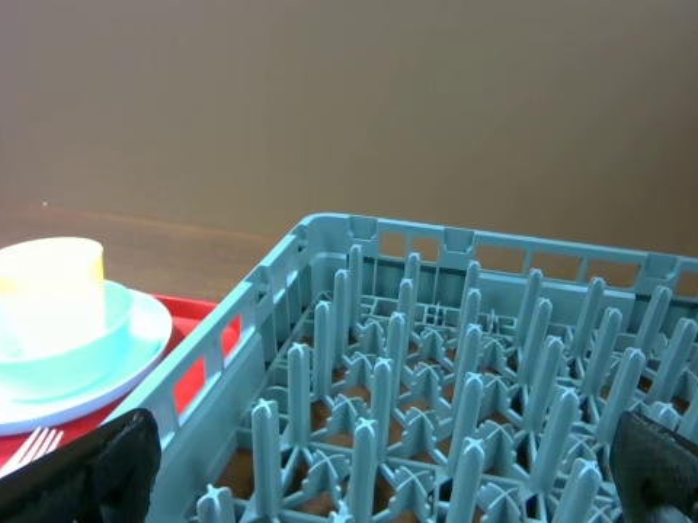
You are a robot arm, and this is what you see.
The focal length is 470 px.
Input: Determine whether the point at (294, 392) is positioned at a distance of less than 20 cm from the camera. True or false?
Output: False.
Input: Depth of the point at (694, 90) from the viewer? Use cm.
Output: Approx. 48.3 cm.
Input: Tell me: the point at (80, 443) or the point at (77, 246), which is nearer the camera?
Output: The point at (80, 443).
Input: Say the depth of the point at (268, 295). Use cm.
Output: Approx. 36.8 cm.
